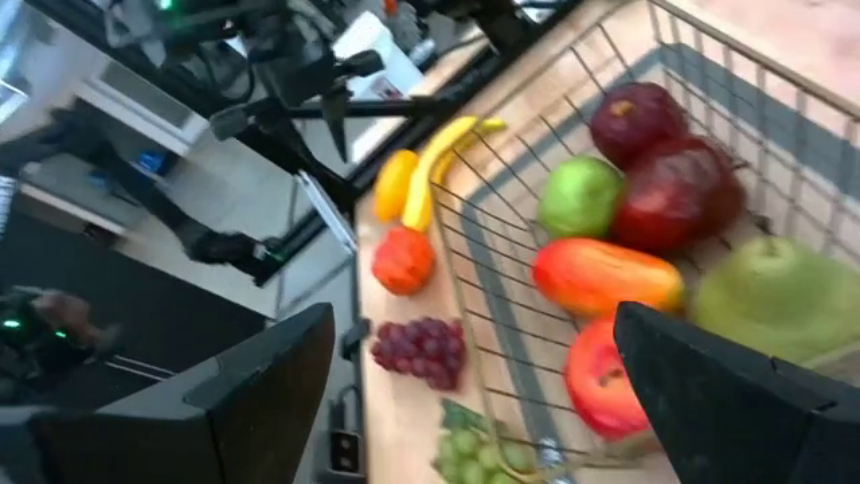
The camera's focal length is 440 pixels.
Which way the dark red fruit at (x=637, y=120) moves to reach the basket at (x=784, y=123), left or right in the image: right.
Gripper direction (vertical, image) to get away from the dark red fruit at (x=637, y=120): down.
